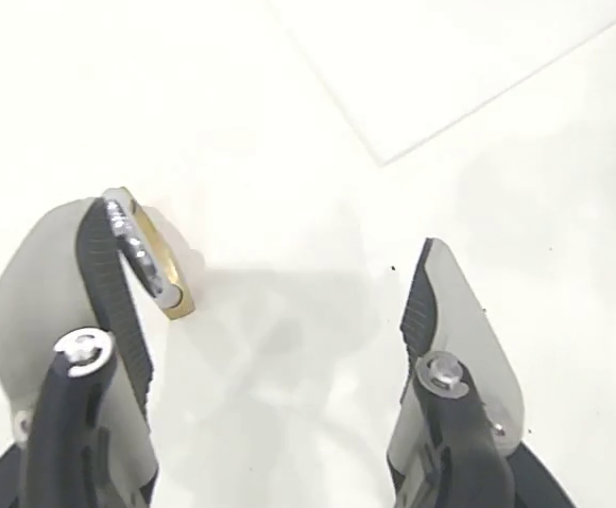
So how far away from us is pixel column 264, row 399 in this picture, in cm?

~18.7 centimeters

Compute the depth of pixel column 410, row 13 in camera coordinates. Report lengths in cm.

~19.6 centimeters

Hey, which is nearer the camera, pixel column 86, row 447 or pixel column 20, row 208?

Pixel column 86, row 447

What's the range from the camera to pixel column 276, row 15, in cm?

~19.1 centimeters

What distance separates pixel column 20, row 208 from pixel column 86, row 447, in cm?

~13.9 centimeters

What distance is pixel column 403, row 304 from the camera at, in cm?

~19.2 centimeters

